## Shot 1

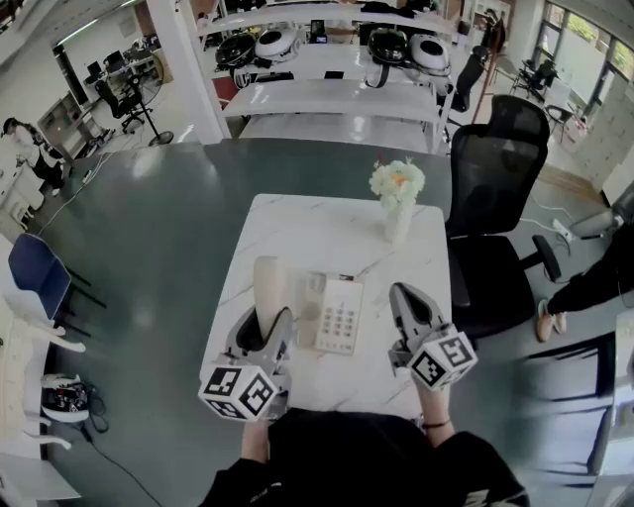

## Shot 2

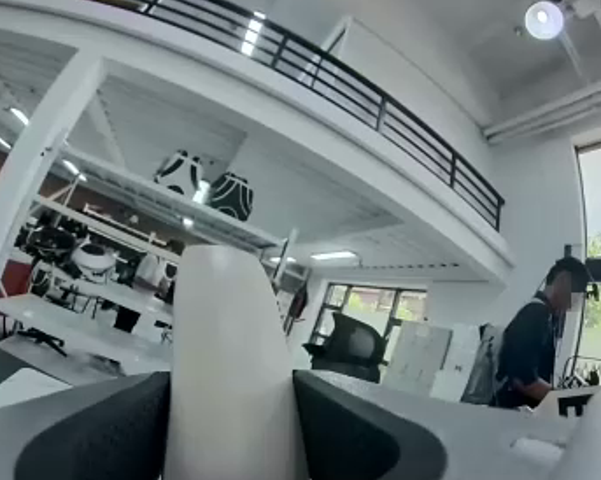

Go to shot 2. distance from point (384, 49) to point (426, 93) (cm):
84
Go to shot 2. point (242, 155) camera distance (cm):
269
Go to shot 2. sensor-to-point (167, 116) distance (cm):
257
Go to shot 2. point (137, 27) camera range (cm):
147
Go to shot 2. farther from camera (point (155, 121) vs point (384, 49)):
point (384, 49)
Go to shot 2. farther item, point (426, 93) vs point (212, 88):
point (426, 93)
